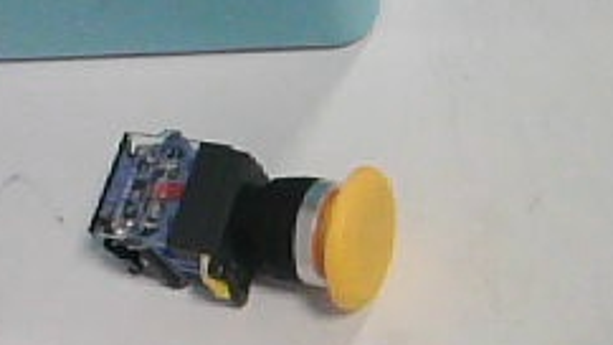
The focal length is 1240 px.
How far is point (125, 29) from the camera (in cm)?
37.4
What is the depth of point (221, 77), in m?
0.384
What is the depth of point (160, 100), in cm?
38.6
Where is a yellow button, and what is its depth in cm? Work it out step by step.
Location: (363, 214)
Edges: (357, 171), (357, 308)
Span in pixels = 308 − 171 = 137 px
Physical span ≈ 3.7 cm
Distance = focal length × physical span / span in pixels = 1240 × 3.7 / 137 = 33.5 cm
